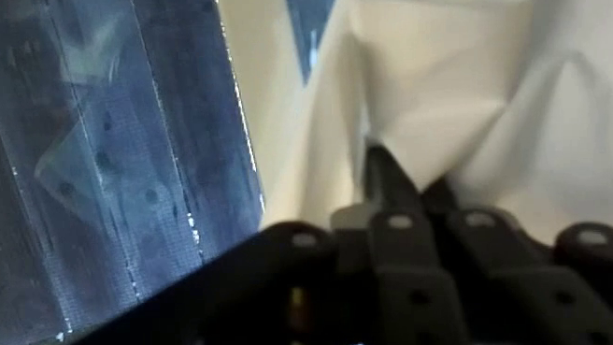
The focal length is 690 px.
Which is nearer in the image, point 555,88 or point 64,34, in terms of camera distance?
point 555,88

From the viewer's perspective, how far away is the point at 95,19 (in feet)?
4.856

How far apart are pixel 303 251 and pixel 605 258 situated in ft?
0.166

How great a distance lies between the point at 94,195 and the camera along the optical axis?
1645 mm

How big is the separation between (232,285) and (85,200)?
5.334 ft

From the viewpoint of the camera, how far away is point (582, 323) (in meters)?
0.096

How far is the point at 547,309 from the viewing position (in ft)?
0.323

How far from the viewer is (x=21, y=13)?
1442mm

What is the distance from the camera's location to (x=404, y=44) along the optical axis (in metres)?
0.147

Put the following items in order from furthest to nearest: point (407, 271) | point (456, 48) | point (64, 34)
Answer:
1. point (64, 34)
2. point (456, 48)
3. point (407, 271)

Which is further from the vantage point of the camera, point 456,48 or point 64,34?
point 64,34

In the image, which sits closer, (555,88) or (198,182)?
(555,88)

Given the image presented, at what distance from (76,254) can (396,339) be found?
171.8 cm

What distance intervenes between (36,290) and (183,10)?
2.612 ft

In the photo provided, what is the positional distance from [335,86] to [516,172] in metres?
0.044

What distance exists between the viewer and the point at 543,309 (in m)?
0.098

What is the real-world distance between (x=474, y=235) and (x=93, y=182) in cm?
160.0

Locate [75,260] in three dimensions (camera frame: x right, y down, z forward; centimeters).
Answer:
(-57.8, 21.8, 170.3)

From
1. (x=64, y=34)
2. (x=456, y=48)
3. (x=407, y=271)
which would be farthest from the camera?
(x=64, y=34)

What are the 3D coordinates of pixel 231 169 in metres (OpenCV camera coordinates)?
(-0.187, -0.008, 1.689)

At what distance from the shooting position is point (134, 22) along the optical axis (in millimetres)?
1501

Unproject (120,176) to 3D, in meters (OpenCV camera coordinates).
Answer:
(-0.451, 0.009, 1.639)

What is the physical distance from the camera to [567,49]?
15.4 centimetres
